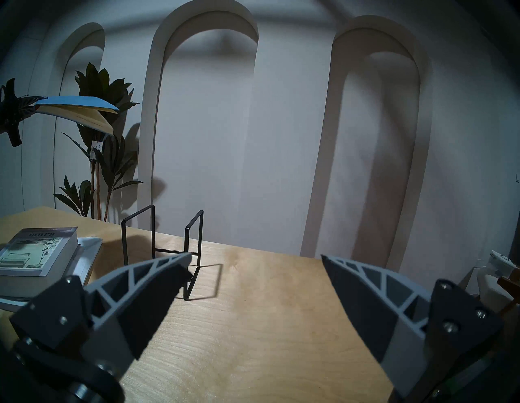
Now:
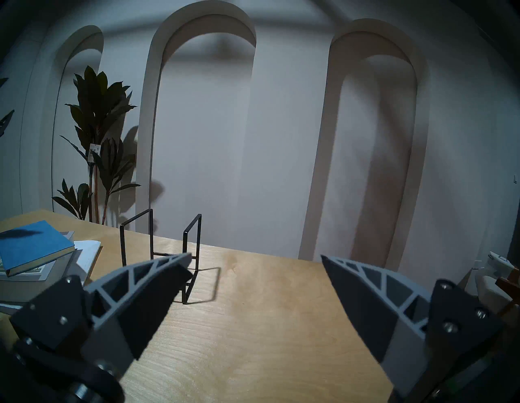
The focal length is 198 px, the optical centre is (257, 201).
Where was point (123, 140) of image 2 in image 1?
[125, 137]
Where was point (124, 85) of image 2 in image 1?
[125, 81]
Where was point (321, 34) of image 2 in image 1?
[323, 31]
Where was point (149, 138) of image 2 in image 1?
[151, 135]
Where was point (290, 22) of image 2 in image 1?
[292, 18]
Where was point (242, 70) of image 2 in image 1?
[244, 68]
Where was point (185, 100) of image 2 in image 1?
[187, 97]
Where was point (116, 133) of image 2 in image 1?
[118, 130]
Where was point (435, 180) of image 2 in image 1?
[437, 178]
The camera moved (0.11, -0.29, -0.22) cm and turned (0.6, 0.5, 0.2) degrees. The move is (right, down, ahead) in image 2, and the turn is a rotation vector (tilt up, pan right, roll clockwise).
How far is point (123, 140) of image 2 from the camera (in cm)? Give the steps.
Match in image 1: (125, 137)
Lens distortion: too large to triangulate
Depth by eye ≈ 138.8 cm
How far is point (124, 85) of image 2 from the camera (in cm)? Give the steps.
Match in image 1: (125, 81)
Lens distortion: too large to triangulate
Depth by eye ≈ 131.5 cm
